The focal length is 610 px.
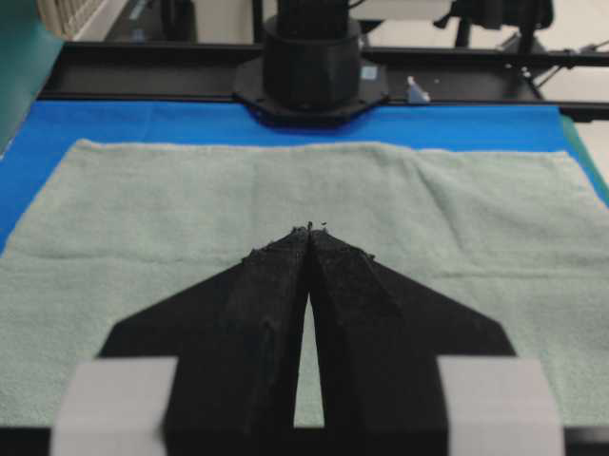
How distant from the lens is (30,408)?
0.285 ft

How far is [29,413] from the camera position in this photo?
8.6 cm

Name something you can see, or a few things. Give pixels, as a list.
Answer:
- towel [457,229]

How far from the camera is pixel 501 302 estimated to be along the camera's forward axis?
0.115 m

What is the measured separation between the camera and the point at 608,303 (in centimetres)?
10.6

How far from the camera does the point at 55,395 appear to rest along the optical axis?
0.291ft

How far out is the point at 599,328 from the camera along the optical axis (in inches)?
3.74

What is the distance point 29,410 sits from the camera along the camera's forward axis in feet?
0.284

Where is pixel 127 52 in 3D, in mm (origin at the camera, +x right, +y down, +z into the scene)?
(-194, -200, 705)

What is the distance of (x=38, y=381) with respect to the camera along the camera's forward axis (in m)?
0.089
